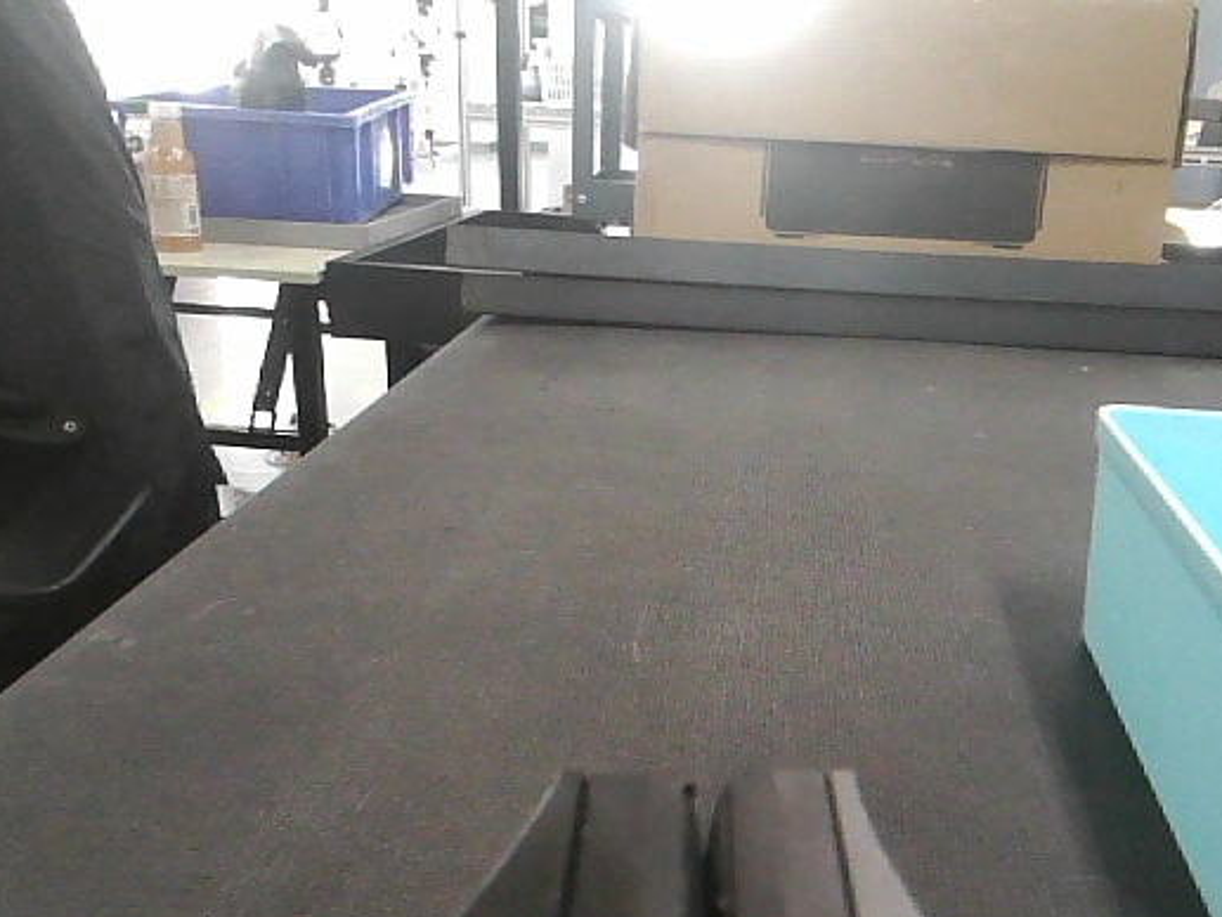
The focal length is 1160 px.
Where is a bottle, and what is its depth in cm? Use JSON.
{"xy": [171, 183], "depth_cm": 139.3}
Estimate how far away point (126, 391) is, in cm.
93.5
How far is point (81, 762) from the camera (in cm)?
37.7
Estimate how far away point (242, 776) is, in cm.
37.1
